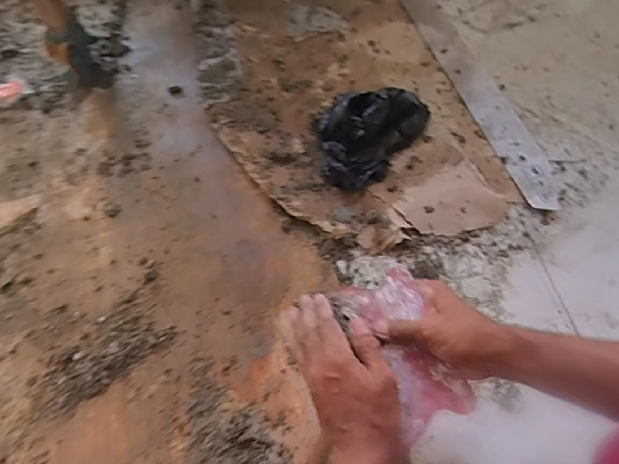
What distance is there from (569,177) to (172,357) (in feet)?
2.400

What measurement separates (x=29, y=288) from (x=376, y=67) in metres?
0.813

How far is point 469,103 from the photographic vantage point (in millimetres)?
860

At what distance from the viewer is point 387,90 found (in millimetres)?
811

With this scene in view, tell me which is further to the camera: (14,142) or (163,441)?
(14,142)

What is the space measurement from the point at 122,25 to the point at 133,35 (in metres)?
0.053

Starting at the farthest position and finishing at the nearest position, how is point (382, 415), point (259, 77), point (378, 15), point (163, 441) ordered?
point (378, 15) > point (259, 77) > point (163, 441) > point (382, 415)

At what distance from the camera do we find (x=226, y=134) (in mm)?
838

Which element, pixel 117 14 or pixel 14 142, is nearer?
pixel 14 142

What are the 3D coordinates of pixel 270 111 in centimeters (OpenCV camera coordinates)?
(-8.2, -24.9, 87.4)

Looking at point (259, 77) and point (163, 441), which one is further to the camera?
point (259, 77)

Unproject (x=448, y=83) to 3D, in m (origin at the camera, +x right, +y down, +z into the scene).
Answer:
(0.296, -0.315, 0.893)

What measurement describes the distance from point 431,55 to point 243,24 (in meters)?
0.467

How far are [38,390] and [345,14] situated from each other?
1.007 m

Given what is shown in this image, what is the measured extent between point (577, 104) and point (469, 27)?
0.324 metres

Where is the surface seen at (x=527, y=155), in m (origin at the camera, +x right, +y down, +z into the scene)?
(0.398, -0.139, 0.771)

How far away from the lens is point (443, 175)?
2.529ft

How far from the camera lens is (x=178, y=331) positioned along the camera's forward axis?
648mm

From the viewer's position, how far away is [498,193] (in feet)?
2.444

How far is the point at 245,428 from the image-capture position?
0.561 m

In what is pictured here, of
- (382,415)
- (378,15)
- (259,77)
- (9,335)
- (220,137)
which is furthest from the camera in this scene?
(378,15)

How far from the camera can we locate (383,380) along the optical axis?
399 mm

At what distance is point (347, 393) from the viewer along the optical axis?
39.6 cm
